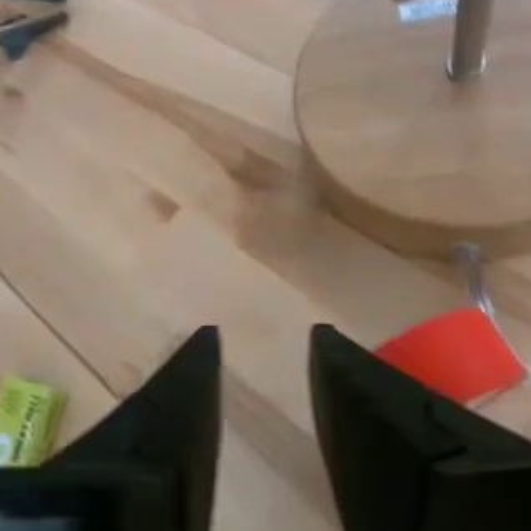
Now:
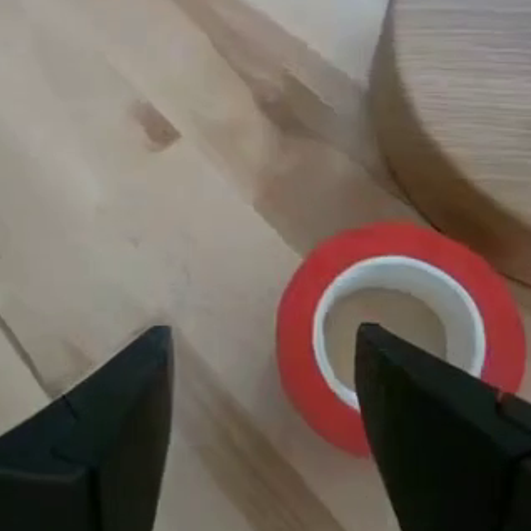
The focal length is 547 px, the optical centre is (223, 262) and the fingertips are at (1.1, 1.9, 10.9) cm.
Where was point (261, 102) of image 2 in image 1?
[230, 171]
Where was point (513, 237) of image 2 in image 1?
[402, 228]
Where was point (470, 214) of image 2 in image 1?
[372, 218]
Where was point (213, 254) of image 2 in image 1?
[214, 283]
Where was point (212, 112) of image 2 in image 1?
[199, 186]
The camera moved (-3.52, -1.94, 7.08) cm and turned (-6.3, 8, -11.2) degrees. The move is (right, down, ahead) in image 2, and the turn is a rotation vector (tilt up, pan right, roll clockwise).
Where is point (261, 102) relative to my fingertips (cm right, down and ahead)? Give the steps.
Same point in image 1: (230, 171)
Lens distortion: small
With the camera's turn undone = (230, 171) rotated by (6.3, -8, 11.2) degrees = (177, 103)
Shift in x = 177 − 261 = -84 px
Pixels from centre = 177 − 223 = -46 px
Depth = (focal length × move right − pixels from centre × move ahead) ÷ shift = (547 × (-3.52) − (-46) × 7.08) ÷ (-84) = (-1925.44 − (-325.68)) ÷ (-84) = -1599.76 ÷ (-84) = 19.0 cm
Right of the camera = (x − centre x) × depth ÷ focal length = (261 − 223) × 19.0 ÷ 547 = 1.3 cm
Down from the camera = (y − centre y) × depth ÷ focal length = (102 − 262) × 19.0 ÷ 547 = -5.6 cm
From the fingertips = (right, down, depth) − fingertips = (1.3, -5.6, 19.0) − (1.1, 1.9, 10.9) = (0.2, -7.5, 8.1) cm
Is that point where the fingertips would close? no
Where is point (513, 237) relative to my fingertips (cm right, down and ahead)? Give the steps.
Same point in image 1: (402, 228)
Lens distortion: small
With the camera's turn undone = (402, 228) rotated by (6.3, -8, 11.2) degrees = (331, 197)
Shift in x = 331 − 513 = -182 px
Pixels from centre = 331 − 223 = 108 px
Depth = (focal length × move right − pixels from centre × move ahead) ÷ shift = (547 × (-3.52) − 108 × 7.08) ÷ (-182) = (-1925.44 − 764.64) ÷ (-182) = -2690.08 ÷ (-182) = 14.8 cm
Right of the camera = (x − centre x) × depth ÷ focal length = (513 − 223) × 14.8 ÷ 547 = 7.8 cm
Down from the camera = (y − centre y) × depth ÷ focal length = (237 − 262) × 14.8 ÷ 547 = -0.7 cm
From the fingertips = (right, down, depth) − fingertips = (7.8, -0.7, 14.8) − (1.1, 1.9, 10.9) = (6.7, -2.6, 3.9) cm
Is that point where the fingertips would close? no
